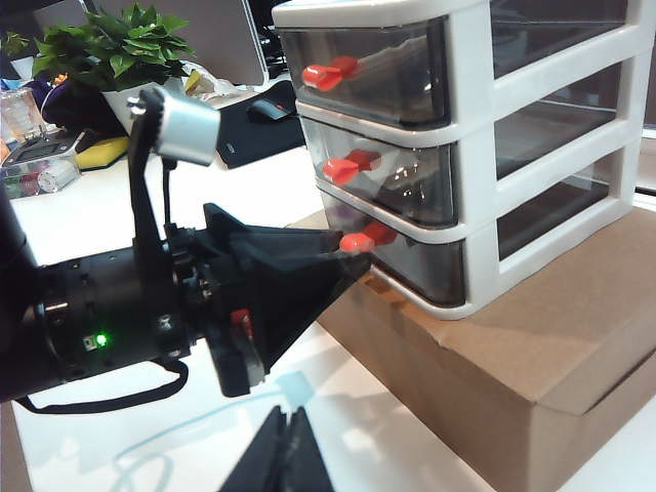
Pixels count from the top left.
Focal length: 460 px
how about pixel (302, 26), is it farther than 400 millimeters from the camera
Answer yes or no. -> no
Can you measure pixel (251, 180) to pixel (613, 222)? A rough figure will do. -> 537 millimeters
Need the camera-distance difference: pixel (251, 180) minus pixel (545, 345). A rough figure will do. -> 503 millimeters
Seen from the camera, which is farther off, pixel (137, 227) or pixel (156, 29)? -> pixel (156, 29)
What's the z-distance of pixel (613, 222) from the camera? A rough figure will do. -> 290 millimeters
What distance is pixel (610, 240) from the camera at? A rough figure will do. -> 278 millimeters
